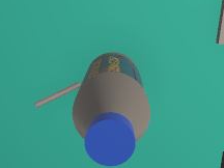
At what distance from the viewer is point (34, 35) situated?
13.26 inches

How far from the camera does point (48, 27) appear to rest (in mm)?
335

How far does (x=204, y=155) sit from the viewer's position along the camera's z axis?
14.47 inches

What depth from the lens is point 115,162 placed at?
0.617ft

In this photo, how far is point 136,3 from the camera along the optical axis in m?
0.33

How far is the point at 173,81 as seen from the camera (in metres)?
0.35
